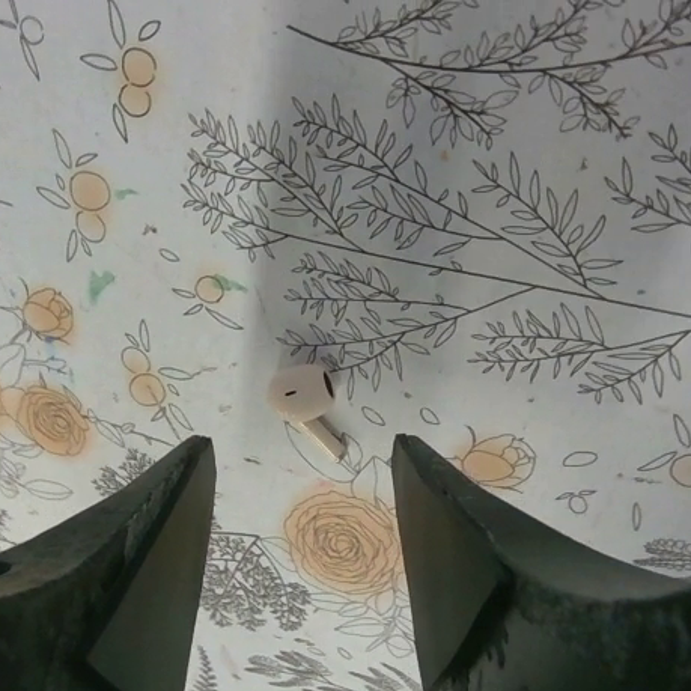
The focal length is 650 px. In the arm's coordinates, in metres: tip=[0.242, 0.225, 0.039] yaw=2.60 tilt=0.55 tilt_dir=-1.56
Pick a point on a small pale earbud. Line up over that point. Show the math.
Small pale earbud: at (301, 390)
Spot straight below the gripper: (343, 385)
Error right in the picture: about -0.011 m
Error up in the picture: about -0.002 m
Picture right, in the arm's axes = (cos(yaw), sin(yaw)) = (cos(2.60), sin(2.60)) = (-0.857, 0.516)
Picture up, in the arm's axes = (-sin(yaw), cos(yaw)) = (-0.516, -0.857)
Move = error right * picture right + error up * picture up = -0.011 * (-0.857, 0.516) + (-0.002) * (-0.516, -0.857) = (0.010, -0.004) m
Target = tip + move = (0.242, 0.225) + (0.010, -0.004) = (0.252, 0.221) m
Distance to move = sqrt(0.010^2 + (-0.004)^2) = 0.011 m
Lined up before moving (within 0.02 m)? 0.011 < 0.02, so yes
